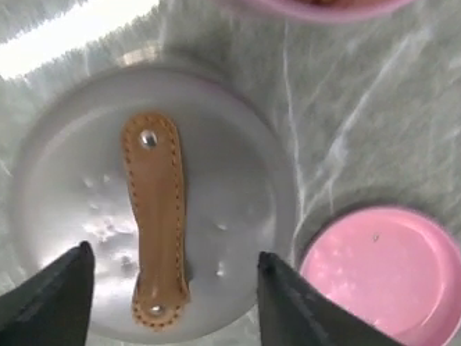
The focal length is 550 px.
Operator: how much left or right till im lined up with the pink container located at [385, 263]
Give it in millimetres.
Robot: Close to 135 mm to the right.
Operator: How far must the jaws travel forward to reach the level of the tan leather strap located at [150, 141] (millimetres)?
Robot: About 49 mm.
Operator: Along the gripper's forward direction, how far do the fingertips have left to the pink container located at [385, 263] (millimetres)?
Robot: 125 mm forward.
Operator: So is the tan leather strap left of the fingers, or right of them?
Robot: Left.
